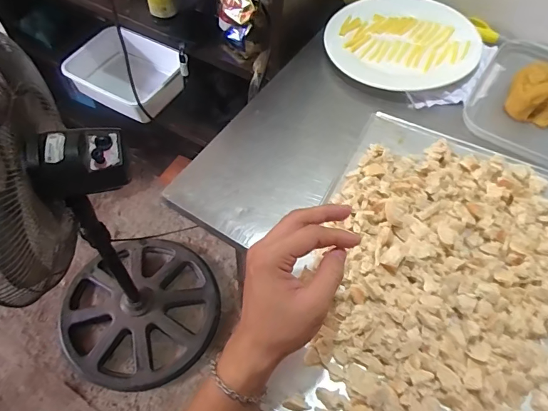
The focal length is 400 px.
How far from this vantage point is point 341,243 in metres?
0.36

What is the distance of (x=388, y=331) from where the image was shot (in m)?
0.43

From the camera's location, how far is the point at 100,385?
43.39 inches

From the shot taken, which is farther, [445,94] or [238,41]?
[238,41]

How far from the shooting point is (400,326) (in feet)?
1.44

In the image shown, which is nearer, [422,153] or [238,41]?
[422,153]

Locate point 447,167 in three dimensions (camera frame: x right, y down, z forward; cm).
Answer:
(24.1, -5.1, 57.4)

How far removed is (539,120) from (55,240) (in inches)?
35.51

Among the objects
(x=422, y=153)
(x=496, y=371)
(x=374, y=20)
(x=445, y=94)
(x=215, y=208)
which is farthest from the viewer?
(x=374, y=20)

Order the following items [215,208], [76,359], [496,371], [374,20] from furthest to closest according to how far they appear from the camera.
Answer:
[76,359] > [374,20] > [215,208] > [496,371]

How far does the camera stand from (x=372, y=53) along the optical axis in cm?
71.0

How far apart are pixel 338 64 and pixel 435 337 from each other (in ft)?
1.52

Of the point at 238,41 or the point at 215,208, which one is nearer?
the point at 215,208

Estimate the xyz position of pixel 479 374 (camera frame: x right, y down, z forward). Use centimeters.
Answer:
(21.2, 17.5, 41.3)

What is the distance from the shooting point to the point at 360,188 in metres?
0.54

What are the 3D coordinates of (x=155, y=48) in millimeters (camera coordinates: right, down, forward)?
(-375, -492, 1282)

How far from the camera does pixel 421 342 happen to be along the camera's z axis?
1.392 feet

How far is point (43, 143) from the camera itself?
657 millimetres

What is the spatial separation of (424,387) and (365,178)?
267 mm

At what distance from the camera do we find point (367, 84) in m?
0.68

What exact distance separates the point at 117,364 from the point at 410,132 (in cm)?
103.1

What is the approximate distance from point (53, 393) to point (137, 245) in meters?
0.52

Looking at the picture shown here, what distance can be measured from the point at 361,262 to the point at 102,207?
128.5 centimetres
